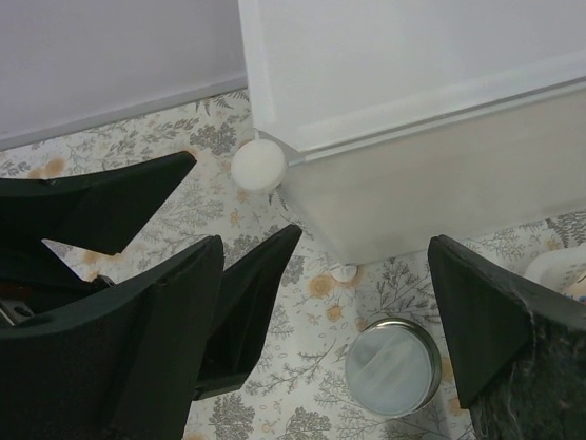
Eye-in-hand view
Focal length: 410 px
(1) The white lid at 389,370 is how far from the camera in m?
Solution: 0.325 m.
(2) How wide is the white lid at 389,370, for grasping purposes in m?
Solution: 0.067 m.
